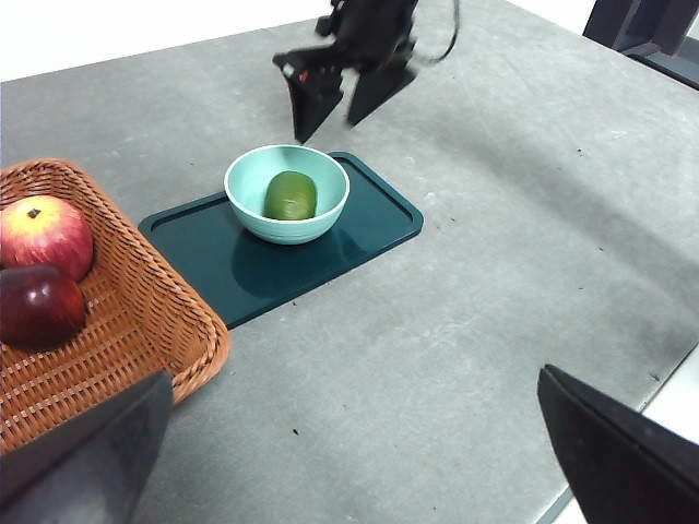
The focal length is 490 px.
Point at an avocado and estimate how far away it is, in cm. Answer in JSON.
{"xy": [291, 195], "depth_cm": 48.8}
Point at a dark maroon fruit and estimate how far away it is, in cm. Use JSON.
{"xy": [38, 307], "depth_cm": 35.6}
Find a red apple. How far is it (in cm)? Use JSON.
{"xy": [44, 234], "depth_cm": 38.8}
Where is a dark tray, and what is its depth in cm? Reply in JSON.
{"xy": [360, 243], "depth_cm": 51.2}
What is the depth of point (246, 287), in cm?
45.8
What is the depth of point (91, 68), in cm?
70.0
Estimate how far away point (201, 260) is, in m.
0.475
